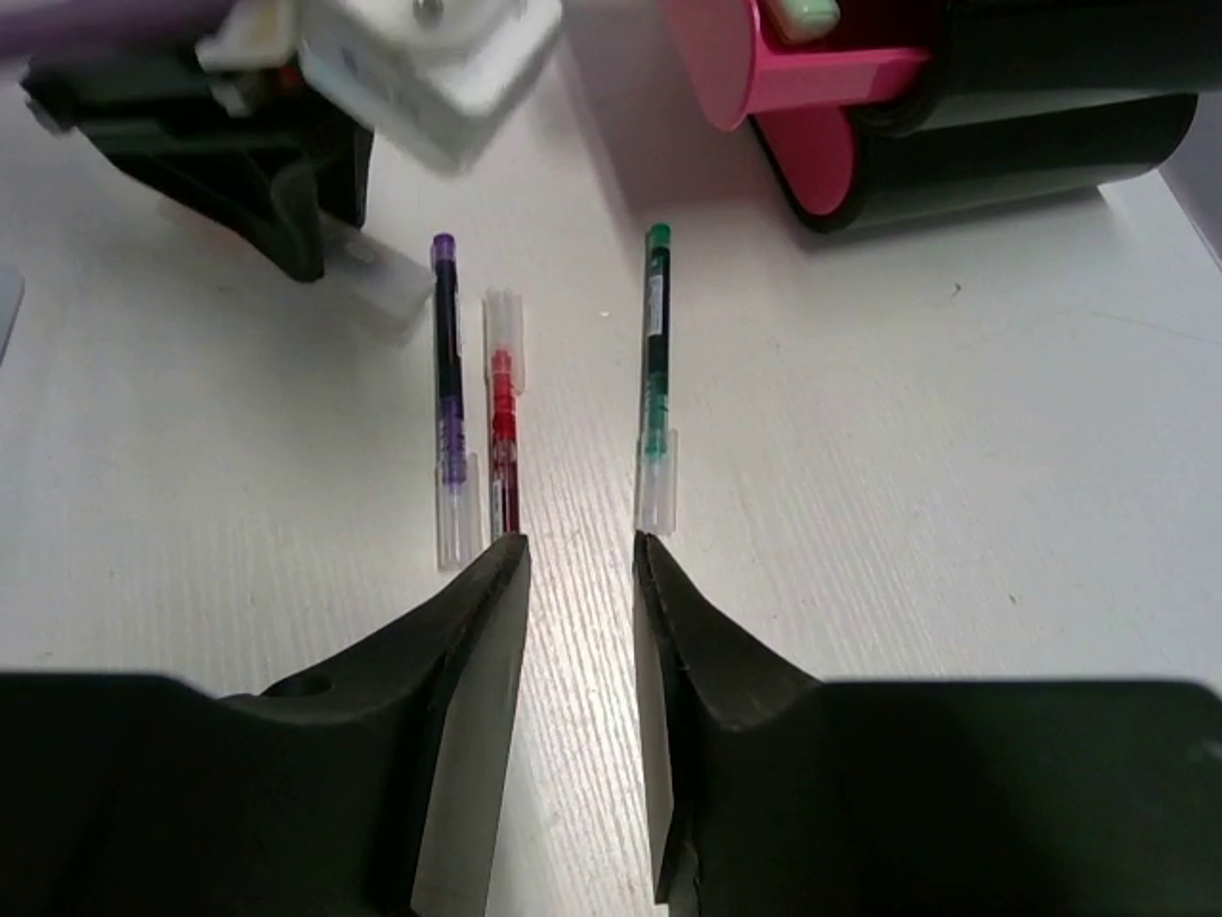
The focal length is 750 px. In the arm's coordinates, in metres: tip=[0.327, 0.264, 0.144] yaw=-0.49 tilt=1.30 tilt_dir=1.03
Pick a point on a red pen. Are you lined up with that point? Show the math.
Red pen: pixel (501, 409)
Going straight down, the gripper lands at: (523, 656)
Gap right in the picture ≈ -0.015 m
Gap up in the picture ≈ 0.092 m
Picture right, in the arm's axes = (cos(yaw), sin(yaw)) = (cos(-0.49), sin(-0.49)) = (0.882, -0.471)
Picture up, in the arm's axes = (-sin(yaw), cos(yaw)) = (0.471, 0.882)
Move = gap right × picture right + gap up × picture up = -0.015 × (0.882, -0.471) + 0.092 × (0.471, 0.882) = (0.030, 0.088) m
New position = tip + move = (0.327, 0.264) + (0.030, 0.088) = (0.357, 0.352) m
Distance to move = √(0.030² + 0.088²) = 0.093 m
Lined up (within 0.02 m)? 0.093 ≥ 0.02, so no
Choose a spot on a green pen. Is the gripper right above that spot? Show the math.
Green pen: pixel (653, 365)
Going straight down, the gripper lands at: (523, 656)
Gap right in the picture ≈ 0.046 m
Gap up in the picture ≈ 0.118 m
Picture right, in the arm's axes = (cos(yaw), sin(yaw)) = (cos(-0.49), sin(-0.49)) = (0.882, -0.471)
Picture up, in the arm's axes = (-sin(yaw), cos(yaw)) = (0.471, 0.882)
Move = gap right × picture right + gap up × picture up = 0.046 × (0.882, -0.471) + 0.118 × (0.471, 0.882) = (0.096, 0.082) m
New position = tip + move = (0.327, 0.264) + (0.096, 0.082) = (0.423, 0.346) m
Distance to move = √(0.096² + 0.082²) = 0.126 m
Lined up (within 0.02 m)? 0.126 ≥ 0.02, so no
